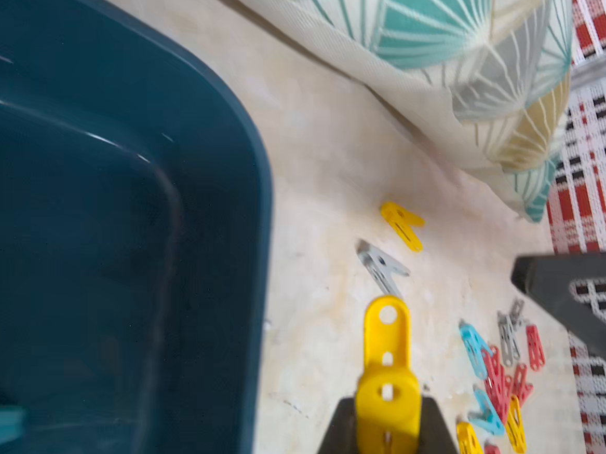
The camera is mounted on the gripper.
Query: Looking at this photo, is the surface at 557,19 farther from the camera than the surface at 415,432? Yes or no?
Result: yes
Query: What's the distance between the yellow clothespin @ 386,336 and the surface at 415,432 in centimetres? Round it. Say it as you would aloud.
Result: two centimetres
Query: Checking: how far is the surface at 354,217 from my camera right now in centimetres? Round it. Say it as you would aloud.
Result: twenty-eight centimetres
